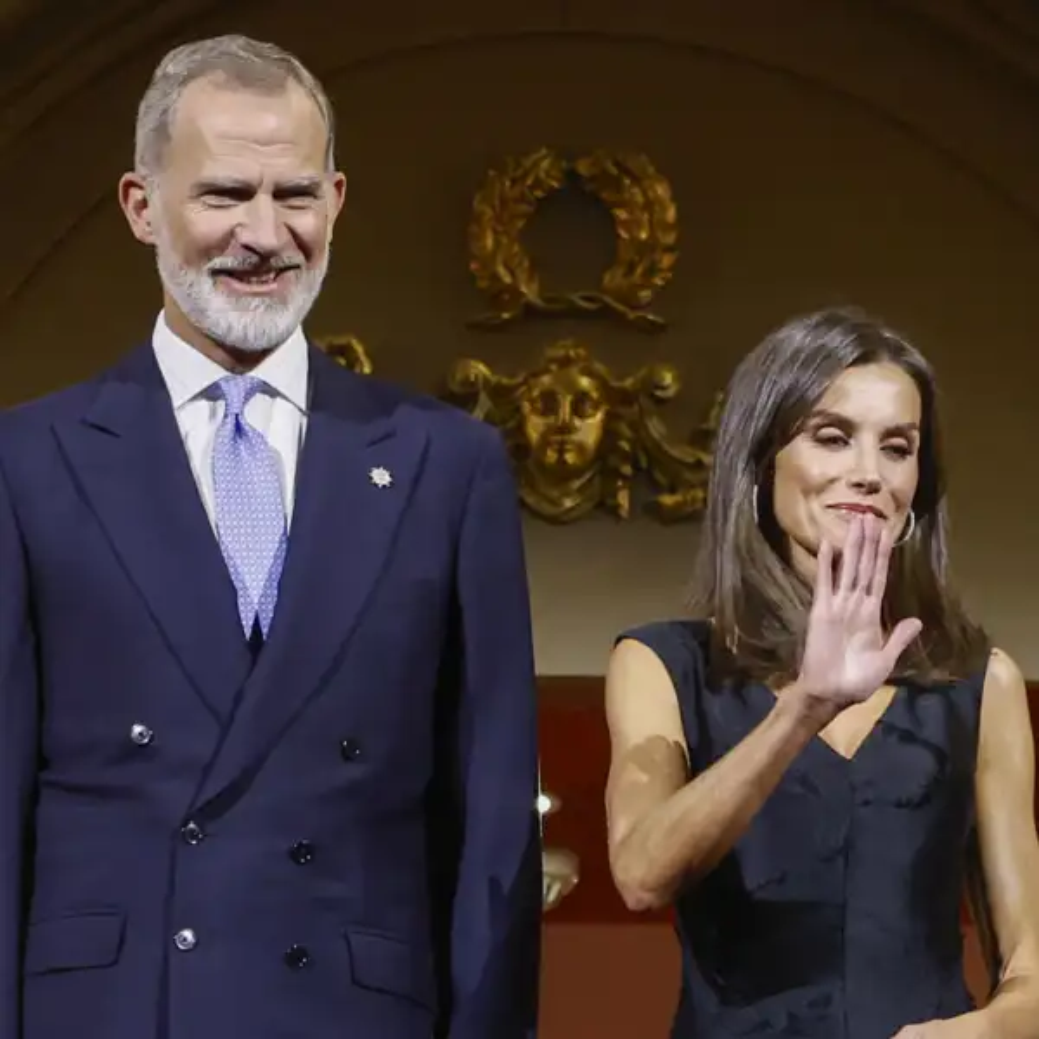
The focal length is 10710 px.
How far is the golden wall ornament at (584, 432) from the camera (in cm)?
1163.0
